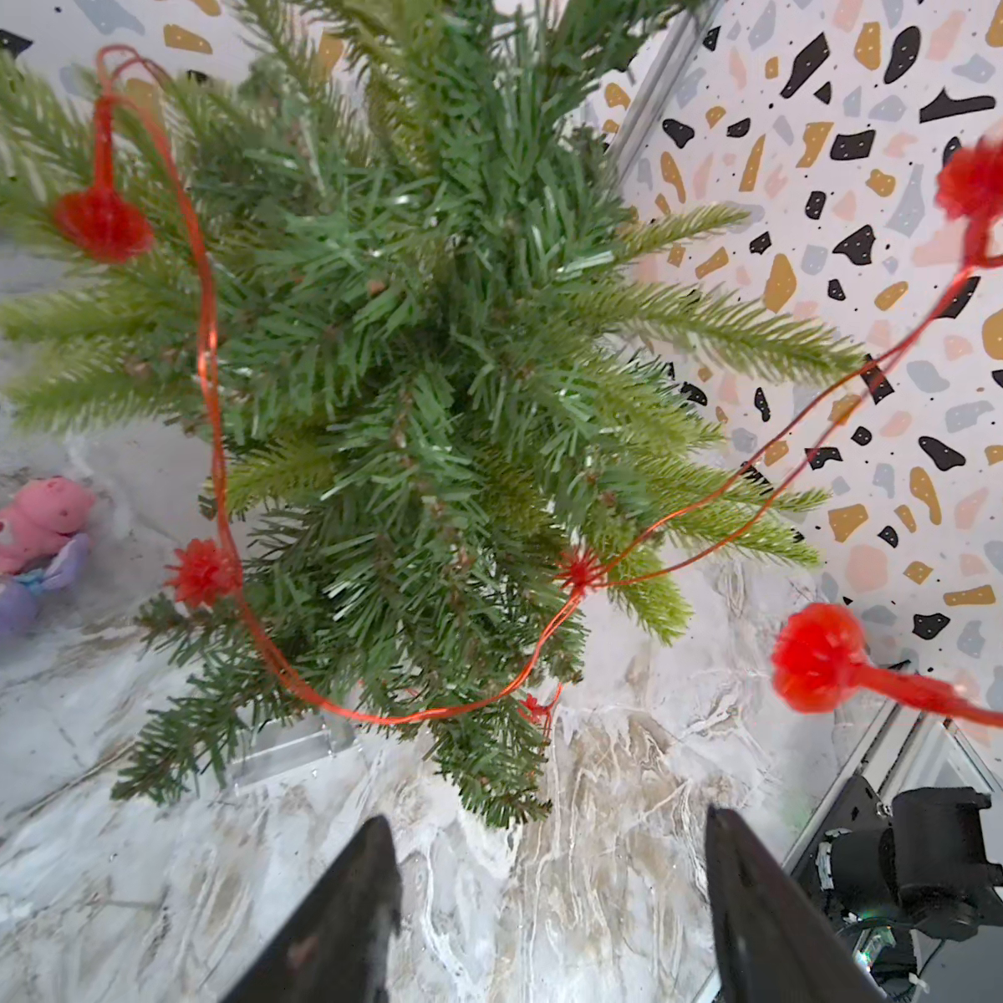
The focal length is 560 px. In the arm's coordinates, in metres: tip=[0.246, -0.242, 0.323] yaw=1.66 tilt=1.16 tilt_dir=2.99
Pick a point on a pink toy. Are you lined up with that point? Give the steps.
Pink toy: at (28, 531)
Going straight down, the gripper lands at: (302, 925)
Offset right in the picture ≈ -0.197 m
Offset up in the picture ≈ 0.174 m
Picture right, in the arm's axes = (cos(yaw), sin(yaw)) = (cos(1.66), sin(1.66)) = (-0.089, 0.996)
Picture up, in the arm's axes = (-sin(yaw), cos(yaw)) = (-0.996, -0.089)
Move = offset right × picture right + offset up × picture up = -0.197 × (-0.089, 0.996) + 0.174 × (-0.996, -0.089) = (-0.156, -0.212) m
Goal = tip + move = (0.246, -0.242) + (-0.156, -0.212) = (0.090, -0.454) m
Length of the move = √((-0.156)² + (-0.212)²) = 0.263 m
Lined up (within 0.02 m)? 0.263 ≥ 0.02, so no
